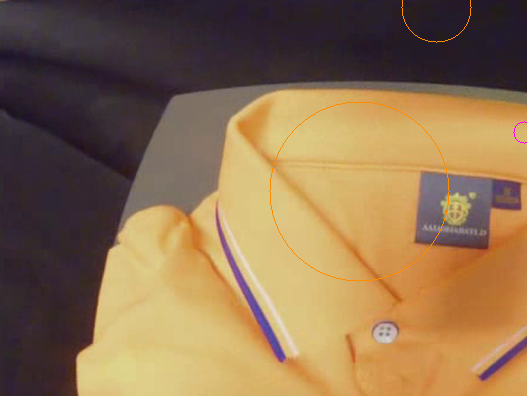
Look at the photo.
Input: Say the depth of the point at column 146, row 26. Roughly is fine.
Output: About 544 mm
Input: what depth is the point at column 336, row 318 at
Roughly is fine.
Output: About 122 mm
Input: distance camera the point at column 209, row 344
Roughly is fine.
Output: About 141 mm
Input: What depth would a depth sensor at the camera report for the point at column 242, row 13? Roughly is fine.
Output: About 512 mm
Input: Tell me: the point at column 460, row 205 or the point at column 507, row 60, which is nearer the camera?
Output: The point at column 460, row 205
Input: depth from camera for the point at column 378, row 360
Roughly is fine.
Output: About 112 mm
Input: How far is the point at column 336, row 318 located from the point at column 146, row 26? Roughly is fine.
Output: About 612 mm
